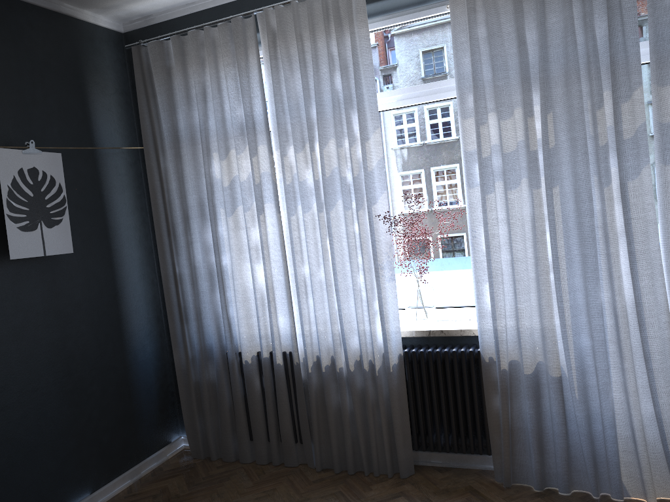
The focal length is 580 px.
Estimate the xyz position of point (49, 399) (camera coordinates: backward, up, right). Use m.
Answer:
(-3.23, -0.77, -1.59)

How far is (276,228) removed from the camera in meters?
3.53

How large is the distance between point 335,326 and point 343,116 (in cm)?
120

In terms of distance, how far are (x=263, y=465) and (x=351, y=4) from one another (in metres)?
2.83

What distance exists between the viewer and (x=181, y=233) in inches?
148

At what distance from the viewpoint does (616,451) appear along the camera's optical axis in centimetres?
285

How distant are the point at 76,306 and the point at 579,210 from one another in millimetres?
2841

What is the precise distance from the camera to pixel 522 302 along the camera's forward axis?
297cm

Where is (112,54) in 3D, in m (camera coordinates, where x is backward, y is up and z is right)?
(-3.86, 1.37, -1.48)

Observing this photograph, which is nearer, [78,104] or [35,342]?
[35,342]

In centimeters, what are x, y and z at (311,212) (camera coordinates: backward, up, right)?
(-338, 28, -14)

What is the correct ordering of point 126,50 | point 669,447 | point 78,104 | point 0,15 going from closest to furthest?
1. point 669,447
2. point 0,15
3. point 78,104
4. point 126,50

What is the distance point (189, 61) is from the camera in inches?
143

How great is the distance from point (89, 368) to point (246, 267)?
1119 mm

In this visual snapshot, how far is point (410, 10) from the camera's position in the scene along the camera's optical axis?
3398 mm

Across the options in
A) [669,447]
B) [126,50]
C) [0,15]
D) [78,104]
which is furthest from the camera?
[126,50]

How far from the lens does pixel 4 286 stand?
303 centimetres

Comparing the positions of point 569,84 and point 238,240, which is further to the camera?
point 238,240

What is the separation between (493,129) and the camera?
9.70ft

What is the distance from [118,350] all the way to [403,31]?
2663mm

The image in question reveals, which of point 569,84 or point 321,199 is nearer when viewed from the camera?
point 569,84

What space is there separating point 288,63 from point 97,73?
133 cm

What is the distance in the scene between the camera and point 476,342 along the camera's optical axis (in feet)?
10.8
